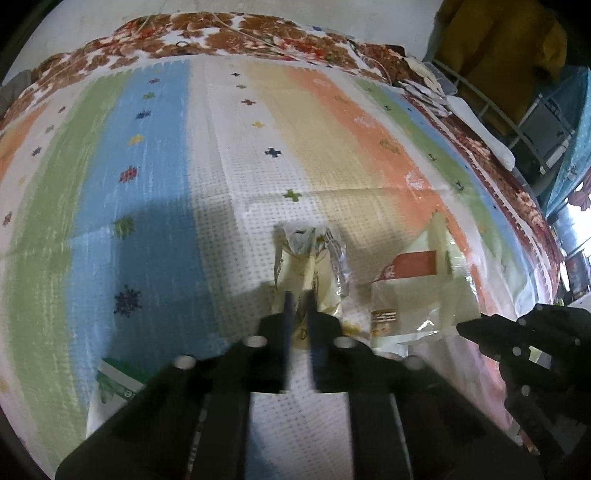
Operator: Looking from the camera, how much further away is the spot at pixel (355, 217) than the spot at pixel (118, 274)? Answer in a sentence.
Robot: Subtracting the depth of the spot at pixel (118, 274) from that of the spot at pixel (355, 217) gives 85 mm.
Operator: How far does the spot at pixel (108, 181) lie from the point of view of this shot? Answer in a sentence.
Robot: The z-distance from the camera to the spot at pixel (108, 181) is 147 mm.
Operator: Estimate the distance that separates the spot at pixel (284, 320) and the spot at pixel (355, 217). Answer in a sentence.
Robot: The spot at pixel (355, 217) lies at a distance from the spot at pixel (284, 320) of about 138 mm.
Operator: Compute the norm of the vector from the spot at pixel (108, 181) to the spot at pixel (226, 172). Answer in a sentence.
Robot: Between the spot at pixel (108, 181) and the spot at pixel (226, 172), the distance is 117 mm.
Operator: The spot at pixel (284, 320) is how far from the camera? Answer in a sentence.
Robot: The distance from the camera to the spot at pixel (284, 320) is 94 mm.
